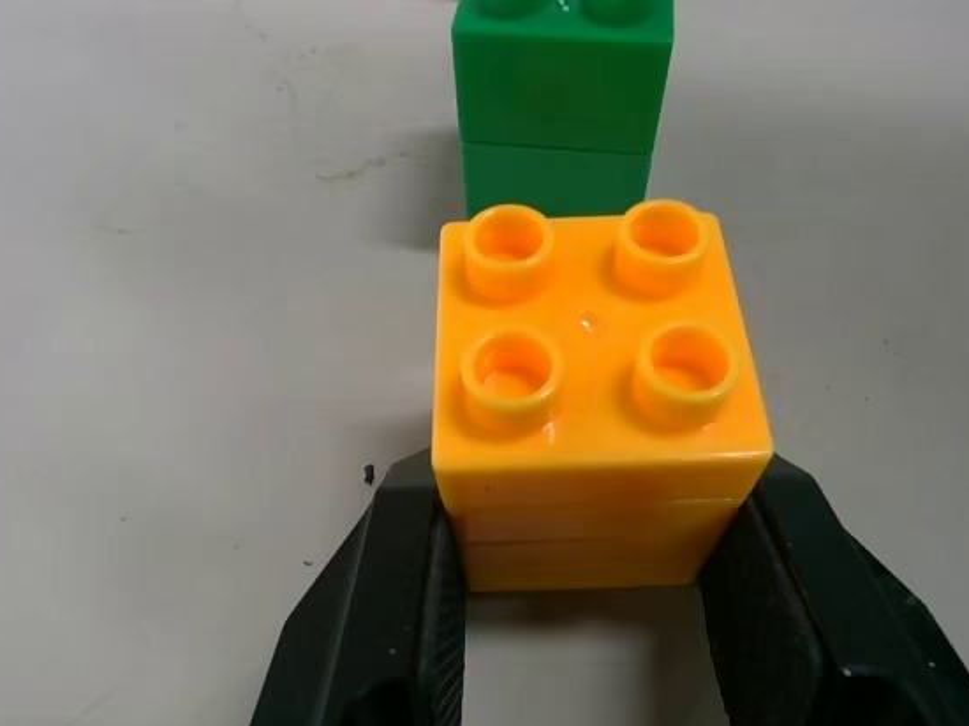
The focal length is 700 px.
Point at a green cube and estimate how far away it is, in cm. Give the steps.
Location: (554, 74)
Opposite edges: (457, 76), (666, 76)
Apparent span = 666 - 457 = 209 px
Actual span ~ 2.8 cm
Distance from the camera = focal length * actual span / apparent span = 700 * 2.8 / 209 = 9.4 cm
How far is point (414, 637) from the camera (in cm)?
6.1
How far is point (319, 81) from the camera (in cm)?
15.6
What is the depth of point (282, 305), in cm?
12.1
